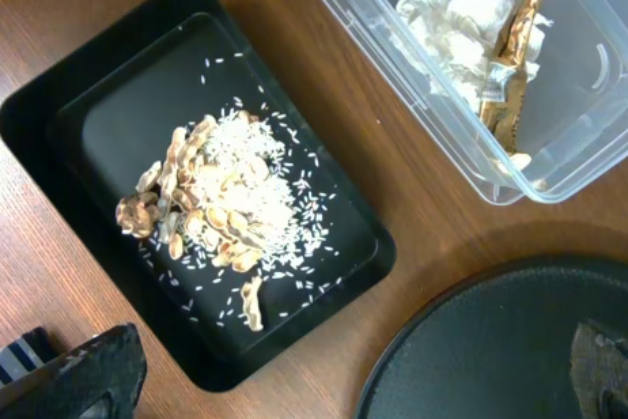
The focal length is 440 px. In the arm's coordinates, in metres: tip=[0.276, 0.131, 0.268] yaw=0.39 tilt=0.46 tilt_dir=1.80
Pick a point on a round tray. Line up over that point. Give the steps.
Round tray: at (471, 373)
Going straight down, the gripper lands at: (332, 227)
Error right in the image ≈ 0.121 m
Error up in the image ≈ -0.129 m
Image right, in the arm's axes = (cos(yaw), sin(yaw)) = (cos(0.39), sin(0.39)) = (0.925, 0.380)
Image up, in the arm's axes = (-sin(yaw), cos(yaw)) = (-0.380, 0.925)
Move = error right · image right + error up · image up = 0.121 · (0.925, 0.380) + (-0.129) · (-0.380, 0.925) = (0.161, -0.073) m
Goal = tip + move = (0.276, 0.131) + (0.161, -0.073) = (0.437, 0.058) m
Length of the move = √(0.161² + (-0.073)²) = 0.177 m
Already lined up (within 0.02 m)? 0.177 ≥ 0.02, so no
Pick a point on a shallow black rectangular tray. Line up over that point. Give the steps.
Shallow black rectangular tray: at (90, 120)
Going straight down, the gripper lands at: (332, 227)
Error right in the image ≈ -0.199 m
Error up in the image ≈ 0.087 m
Image right, in the arm's axes = (cos(yaw), sin(yaw)) = (cos(0.39), sin(0.39)) = (0.925, 0.380)
Image up, in the arm's axes = (-sin(yaw), cos(yaw)) = (-0.380, 0.925)
Move = error right · image right + error up · image up = -0.199 · (0.925, 0.380) + 0.087 · (-0.380, 0.925) = (-0.217, 0.005) m
Goal = tip + move = (0.276, 0.131) + (-0.217, 0.005) = (0.059, 0.136) m
Length of the move = √((-0.217)² + 0.005²) = 0.217 m
Already lined up (within 0.02 m)? 0.217 ≥ 0.02, so no
